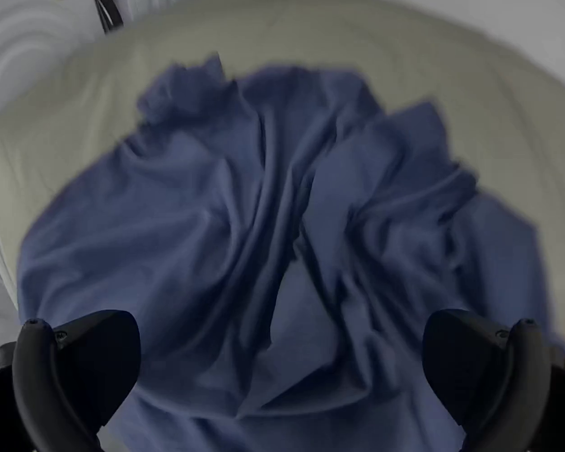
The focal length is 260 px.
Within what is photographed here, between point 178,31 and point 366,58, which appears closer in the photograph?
point 366,58

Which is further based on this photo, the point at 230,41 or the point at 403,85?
the point at 230,41

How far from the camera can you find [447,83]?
204 mm

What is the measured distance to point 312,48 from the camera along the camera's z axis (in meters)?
0.221

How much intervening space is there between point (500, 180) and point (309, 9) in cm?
32.6

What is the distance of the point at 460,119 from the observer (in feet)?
0.592

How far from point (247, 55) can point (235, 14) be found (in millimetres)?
132

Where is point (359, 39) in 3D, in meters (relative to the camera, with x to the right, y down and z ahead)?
(0.091, -0.213, 0.234)

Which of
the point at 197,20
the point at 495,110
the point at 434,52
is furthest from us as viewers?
the point at 197,20

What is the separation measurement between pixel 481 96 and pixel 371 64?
0.130 meters

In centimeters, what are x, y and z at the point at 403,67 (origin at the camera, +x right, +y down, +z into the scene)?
(12.8, -16.0, 21.1)

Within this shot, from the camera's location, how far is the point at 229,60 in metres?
0.214

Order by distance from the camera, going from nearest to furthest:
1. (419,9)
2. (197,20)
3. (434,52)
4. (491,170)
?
(491,170), (434,52), (197,20), (419,9)

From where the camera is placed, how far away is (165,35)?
25.2cm

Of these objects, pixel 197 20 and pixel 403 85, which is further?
pixel 197 20

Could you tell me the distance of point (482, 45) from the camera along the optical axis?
257 mm

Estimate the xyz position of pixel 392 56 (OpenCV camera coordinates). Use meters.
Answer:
(0.121, -0.180, 0.220)

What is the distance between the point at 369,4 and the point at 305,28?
17.2 cm

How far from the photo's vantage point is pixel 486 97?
19.7cm

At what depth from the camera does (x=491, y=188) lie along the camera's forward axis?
152mm

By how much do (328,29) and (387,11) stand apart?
153mm

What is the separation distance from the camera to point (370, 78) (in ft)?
0.658

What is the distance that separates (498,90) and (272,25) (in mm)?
294
